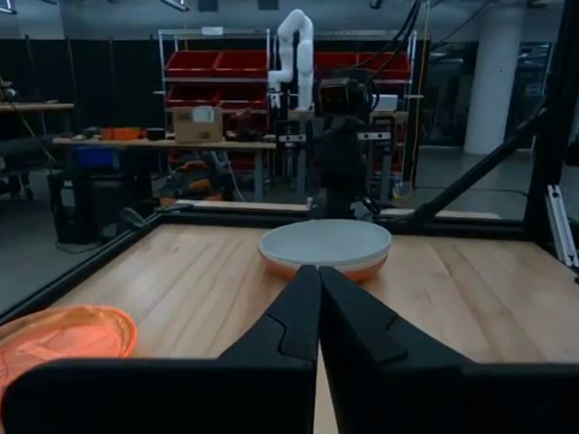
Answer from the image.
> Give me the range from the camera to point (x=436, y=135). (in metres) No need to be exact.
around 5.31 m
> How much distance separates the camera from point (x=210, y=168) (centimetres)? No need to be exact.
around 309 cm
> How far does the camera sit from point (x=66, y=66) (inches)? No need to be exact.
around 177 in
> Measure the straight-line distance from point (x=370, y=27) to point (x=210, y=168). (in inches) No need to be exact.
around 128 in
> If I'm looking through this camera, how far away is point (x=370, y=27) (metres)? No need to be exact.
around 4.99 m
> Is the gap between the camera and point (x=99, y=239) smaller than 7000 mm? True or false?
true
